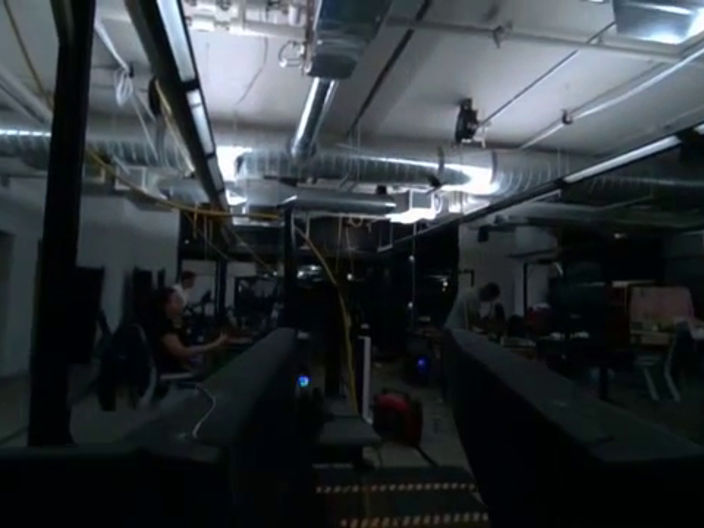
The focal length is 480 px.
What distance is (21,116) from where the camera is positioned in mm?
3852

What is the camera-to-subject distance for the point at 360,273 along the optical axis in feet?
18.34

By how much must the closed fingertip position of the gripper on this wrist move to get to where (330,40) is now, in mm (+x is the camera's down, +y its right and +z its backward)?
(-1214, -123, -2430)

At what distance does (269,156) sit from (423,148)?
4.889 feet

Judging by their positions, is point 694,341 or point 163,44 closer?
point 163,44

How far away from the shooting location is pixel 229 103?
12.887 feet

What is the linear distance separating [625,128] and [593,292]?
159.0 cm

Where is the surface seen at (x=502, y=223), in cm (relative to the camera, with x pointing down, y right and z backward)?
(-46.9, 173.4, -562.8)

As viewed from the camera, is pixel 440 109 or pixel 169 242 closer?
pixel 440 109

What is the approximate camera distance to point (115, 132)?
385.4 centimetres

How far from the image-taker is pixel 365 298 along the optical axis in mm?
5546

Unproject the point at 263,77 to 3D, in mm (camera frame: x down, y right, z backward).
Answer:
(-1395, -667, -3522)

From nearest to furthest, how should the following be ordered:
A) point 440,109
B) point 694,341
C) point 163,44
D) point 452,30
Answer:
point 163,44 < point 452,30 < point 440,109 < point 694,341

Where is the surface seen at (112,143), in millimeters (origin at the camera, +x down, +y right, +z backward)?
(-1015, -2012, -3877)

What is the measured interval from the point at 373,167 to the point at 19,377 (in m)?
4.77

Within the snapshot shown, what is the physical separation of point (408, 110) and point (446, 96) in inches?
15.01

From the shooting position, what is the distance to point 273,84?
3.64 metres

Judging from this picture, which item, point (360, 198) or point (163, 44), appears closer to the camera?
point (163, 44)

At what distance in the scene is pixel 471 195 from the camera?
5.27 meters

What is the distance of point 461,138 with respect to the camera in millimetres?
4305

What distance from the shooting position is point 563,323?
4.77m

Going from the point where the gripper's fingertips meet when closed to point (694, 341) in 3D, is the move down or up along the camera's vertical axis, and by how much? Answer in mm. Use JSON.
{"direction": "down", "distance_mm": 706}

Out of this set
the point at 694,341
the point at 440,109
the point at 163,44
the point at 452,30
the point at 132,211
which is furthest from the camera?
the point at 132,211

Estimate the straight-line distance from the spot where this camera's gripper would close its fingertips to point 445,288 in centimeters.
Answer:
554.4

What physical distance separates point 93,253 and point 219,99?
2451 mm

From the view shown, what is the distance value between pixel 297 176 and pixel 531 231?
2.80 metres

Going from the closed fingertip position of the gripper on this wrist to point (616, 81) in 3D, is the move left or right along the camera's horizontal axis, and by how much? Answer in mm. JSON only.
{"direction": "right", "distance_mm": 1941}
